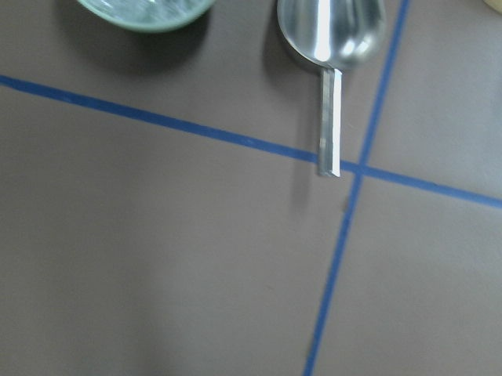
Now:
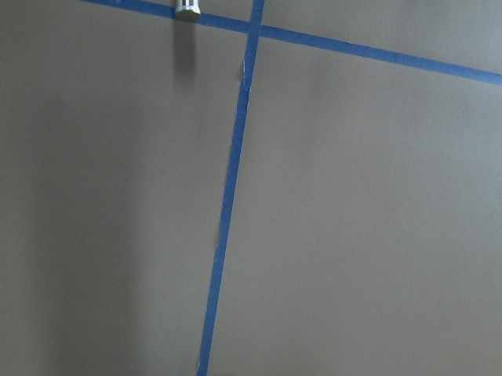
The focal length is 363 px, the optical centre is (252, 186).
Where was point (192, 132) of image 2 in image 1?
[300, 255]
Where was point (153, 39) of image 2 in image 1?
[276, 175]
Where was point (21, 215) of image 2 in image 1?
[145, 324]
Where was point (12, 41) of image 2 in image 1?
[157, 172]
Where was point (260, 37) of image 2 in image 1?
[364, 177]
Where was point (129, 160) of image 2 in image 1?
[245, 278]
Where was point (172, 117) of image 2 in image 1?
[285, 241]
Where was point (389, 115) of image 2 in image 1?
[464, 245]
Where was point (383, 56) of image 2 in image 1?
[462, 196]
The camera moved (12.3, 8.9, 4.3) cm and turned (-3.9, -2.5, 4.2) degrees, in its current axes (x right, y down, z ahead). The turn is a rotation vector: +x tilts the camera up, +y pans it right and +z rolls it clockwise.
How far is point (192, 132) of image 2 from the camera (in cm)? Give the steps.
Same point in image 1: (300, 255)
Lens distortion: small
Without the rotation = (300, 255) rotated by (3.9, 2.5, -4.2) degrees = (320, 226)
Shift in x = 320 − 192 = 128 px
Pixels from centre = 320 − 252 = 68 px
Depth = (focal length × move right − pixels from centre × move ahead) ÷ shift = (363 × 12.3 − 68 × 4.3) ÷ 128 = (4464.9 − 292.4) ÷ 128 = 4172.5 ÷ 128 = 32.6 cm
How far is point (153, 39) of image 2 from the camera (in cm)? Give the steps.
Same point in image 1: (276, 175)
Lens distortion: small
Without the rotation = (276, 175) rotated by (3.9, 2.5, -4.2) degrees = (290, 148)
Shift in x = 290 − 153 = 137 px
Pixels from centre = 290 − 252 = 38 px
Depth = (focal length × move right − pixels from centre × move ahead) ÷ shift = (363 × 12.3 − 38 × 4.3) ÷ 137 = (4464.9 − 163.4) ÷ 137 = 4301.5 ÷ 137 = 31.4 cm
